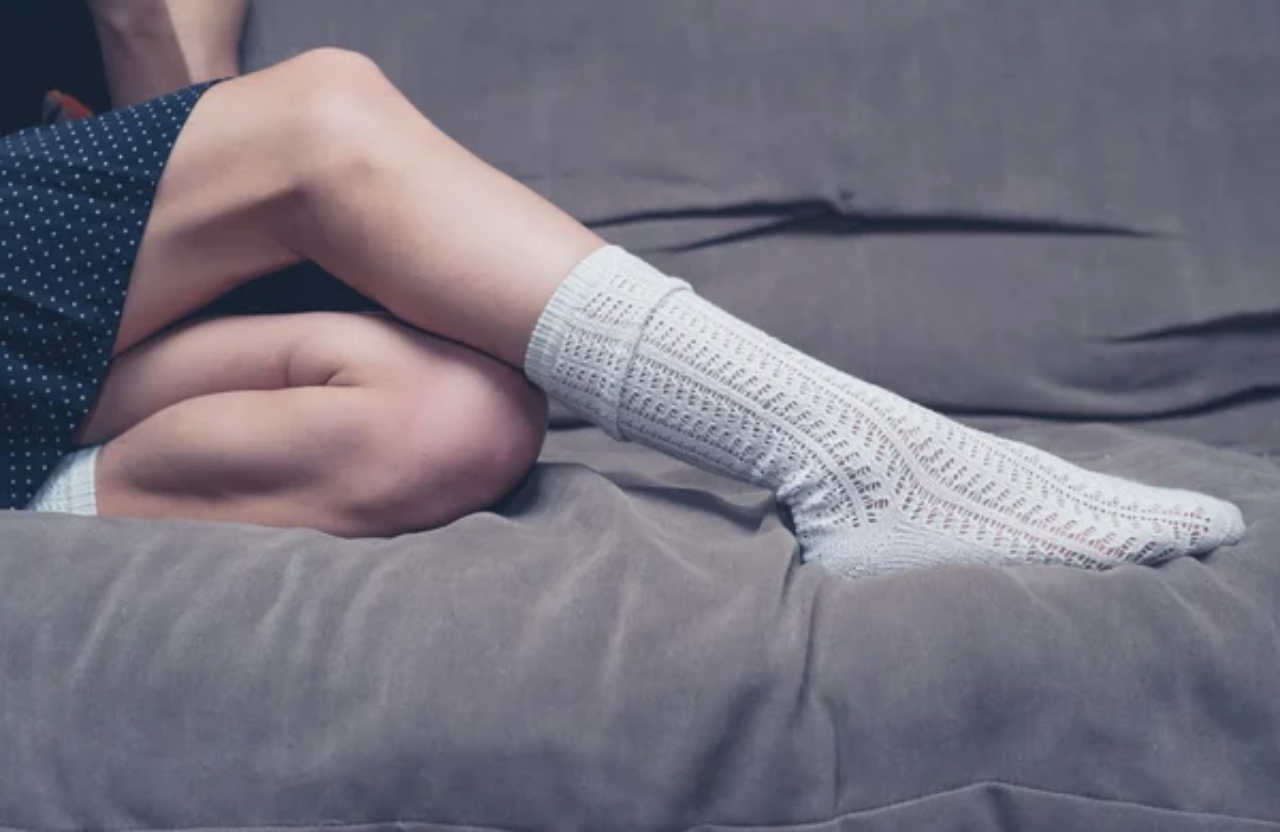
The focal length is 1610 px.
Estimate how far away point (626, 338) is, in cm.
88.5
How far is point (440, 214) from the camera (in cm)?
90.5
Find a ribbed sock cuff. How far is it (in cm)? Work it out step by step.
Pixel: (596, 331)
Opposite edges: (564, 402), (632, 254)
Apparent size = sqrt((632 - 564)**2 + (402 - 254)**2) = 163 px
Real size ~ 9.0 cm
Depth = focal length * real size / apparent size = 1610 * 9.0 / 163 = 88.9 cm
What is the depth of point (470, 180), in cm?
91.9
